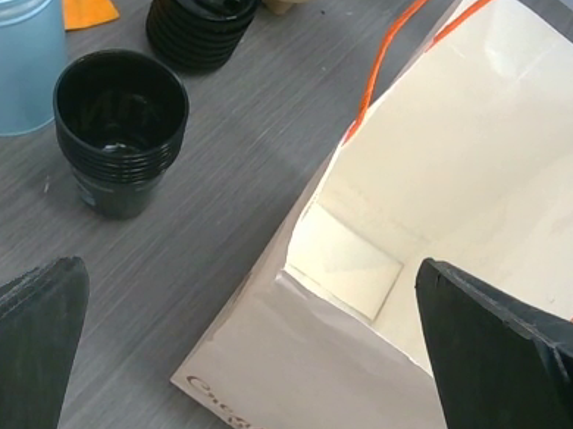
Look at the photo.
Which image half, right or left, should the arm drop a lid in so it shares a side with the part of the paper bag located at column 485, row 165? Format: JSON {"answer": "right"}
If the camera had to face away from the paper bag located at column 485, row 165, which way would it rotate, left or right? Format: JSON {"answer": "left"}
